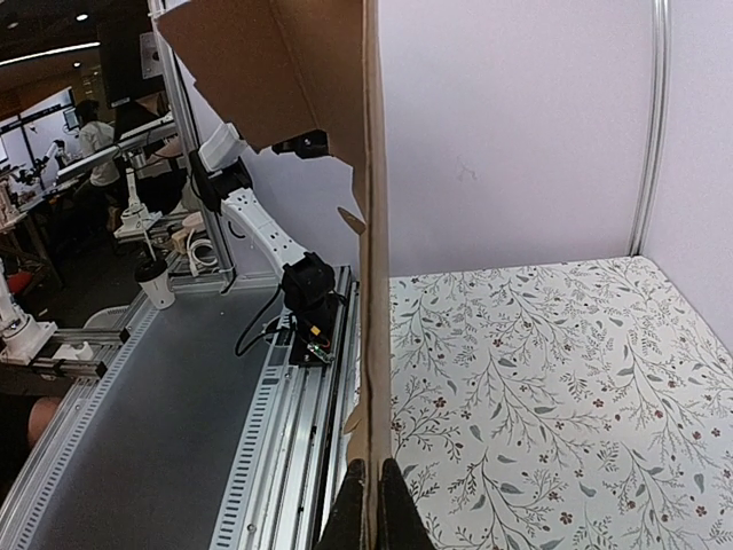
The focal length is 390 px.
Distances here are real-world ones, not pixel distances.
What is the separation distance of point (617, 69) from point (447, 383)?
71.9cm

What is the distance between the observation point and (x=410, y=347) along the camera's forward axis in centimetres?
67.1

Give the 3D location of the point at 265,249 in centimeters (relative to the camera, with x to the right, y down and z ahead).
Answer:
(-18.3, -4.2, 67.7)

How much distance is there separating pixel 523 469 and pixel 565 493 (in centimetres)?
6.6

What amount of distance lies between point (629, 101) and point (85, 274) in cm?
391.2

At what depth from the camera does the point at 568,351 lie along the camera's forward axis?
0.602m

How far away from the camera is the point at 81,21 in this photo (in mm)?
3119

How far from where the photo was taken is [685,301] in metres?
0.639

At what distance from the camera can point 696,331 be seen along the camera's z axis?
0.566 m

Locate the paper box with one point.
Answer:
[375,229]

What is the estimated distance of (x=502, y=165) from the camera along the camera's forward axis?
2.506ft

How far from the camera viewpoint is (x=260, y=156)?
0.780 metres

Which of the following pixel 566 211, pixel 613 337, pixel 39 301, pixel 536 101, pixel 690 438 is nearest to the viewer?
pixel 690 438

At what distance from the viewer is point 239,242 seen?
2.919 ft

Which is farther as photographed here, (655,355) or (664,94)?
(664,94)

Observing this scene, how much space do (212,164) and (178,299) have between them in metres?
0.391

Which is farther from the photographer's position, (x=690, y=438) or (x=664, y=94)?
(x=664, y=94)

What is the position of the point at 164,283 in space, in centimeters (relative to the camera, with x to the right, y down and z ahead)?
(-48.4, 2.6, 84.1)
